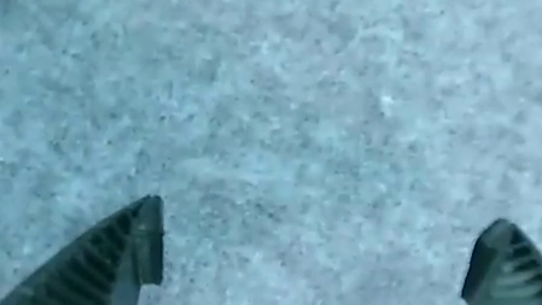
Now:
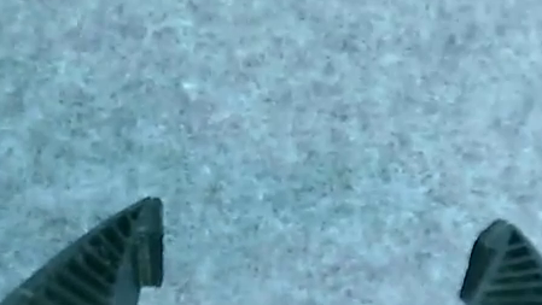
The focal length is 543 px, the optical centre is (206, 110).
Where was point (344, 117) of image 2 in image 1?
[520, 169]
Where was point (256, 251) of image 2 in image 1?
[401, 276]
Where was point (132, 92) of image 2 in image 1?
[322, 90]
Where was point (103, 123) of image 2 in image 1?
[286, 113]
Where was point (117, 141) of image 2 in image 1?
[296, 134]
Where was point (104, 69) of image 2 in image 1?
[301, 60]
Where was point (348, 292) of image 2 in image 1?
out of view
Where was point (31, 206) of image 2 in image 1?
[198, 176]
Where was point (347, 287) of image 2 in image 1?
out of view
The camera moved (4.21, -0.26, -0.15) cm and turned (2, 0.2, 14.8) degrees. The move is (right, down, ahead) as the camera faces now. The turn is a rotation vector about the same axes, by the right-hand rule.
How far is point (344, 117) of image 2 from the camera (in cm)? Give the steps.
Match in image 1: (520, 169)
Lens distortion: small
Without the rotation = (520, 169) rotated by (-2, -0.2, -14.8) degrees = (525, 106)
Disparity in x = 525 - 344 = 181 px
Pixels from centre = 525 - 206 = 319 px
Depth = (focal length × move right - pixels from centre × move ahead) / disparity = (543 × 4.21 - 319 × (-0.15)) / 181 = (2286.03 - (-47.85)) / 181 = 2333.88 / 181 = 12.9 cm
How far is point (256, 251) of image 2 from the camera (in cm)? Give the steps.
Match in image 1: (401, 276)
Lens distortion: small
Without the rotation = (401, 276) rotated by (-2, -0.2, -14.8) degrees = (439, 241)
Disparity in x = 439 - 256 = 183 px
Pixels from centre = 439 - 206 = 233 px
Depth = (focal length × move right - pixels from centre × move ahead) / disparity = (543 × 4.21 - 233 × (-0.15)) / 183 = (2286.03 - (-34.95)) / 183 = 2320.98 / 183 = 12.7 cm
